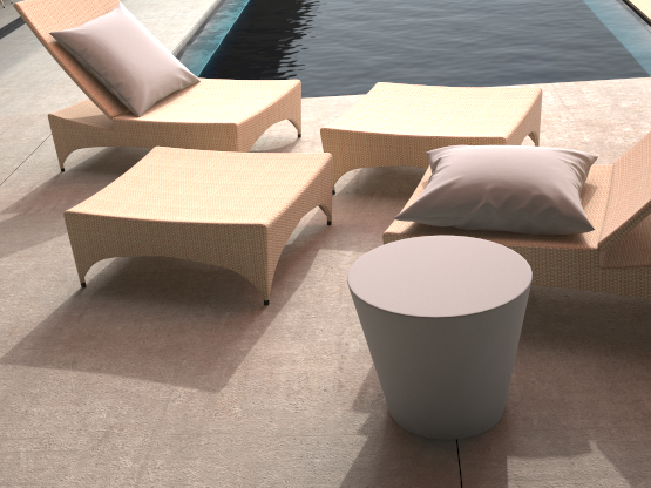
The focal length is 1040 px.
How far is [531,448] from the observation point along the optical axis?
273cm

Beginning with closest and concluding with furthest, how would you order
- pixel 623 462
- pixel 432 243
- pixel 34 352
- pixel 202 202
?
pixel 623 462 < pixel 432 243 < pixel 34 352 < pixel 202 202

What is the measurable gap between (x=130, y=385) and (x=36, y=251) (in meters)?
1.16

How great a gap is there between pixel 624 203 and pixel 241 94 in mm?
2236

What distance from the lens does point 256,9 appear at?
977cm

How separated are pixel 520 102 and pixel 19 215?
2.20 metres

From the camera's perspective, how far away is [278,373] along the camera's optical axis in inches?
123

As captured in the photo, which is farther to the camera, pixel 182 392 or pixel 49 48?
pixel 49 48

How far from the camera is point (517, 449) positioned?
8.94 feet

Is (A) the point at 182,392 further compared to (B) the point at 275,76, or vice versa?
(B) the point at 275,76

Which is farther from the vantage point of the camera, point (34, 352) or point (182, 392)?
point (34, 352)

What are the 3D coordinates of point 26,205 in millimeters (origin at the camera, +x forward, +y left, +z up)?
(4552, 1320, 165)

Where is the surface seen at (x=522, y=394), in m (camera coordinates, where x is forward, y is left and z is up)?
(2.94, -0.53, -0.40)

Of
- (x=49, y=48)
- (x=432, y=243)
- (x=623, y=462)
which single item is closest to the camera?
(x=623, y=462)

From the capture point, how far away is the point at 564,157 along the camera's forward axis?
340cm

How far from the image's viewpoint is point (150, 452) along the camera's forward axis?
9.27 feet

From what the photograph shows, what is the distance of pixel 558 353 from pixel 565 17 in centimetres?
585

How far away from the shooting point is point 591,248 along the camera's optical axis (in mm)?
3068

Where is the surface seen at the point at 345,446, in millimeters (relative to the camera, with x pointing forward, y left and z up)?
(2789, -49, -512)

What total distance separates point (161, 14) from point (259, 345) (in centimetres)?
725

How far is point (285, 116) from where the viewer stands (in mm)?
4898

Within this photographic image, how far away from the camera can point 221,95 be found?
4.94 metres

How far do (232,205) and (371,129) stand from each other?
0.87 meters
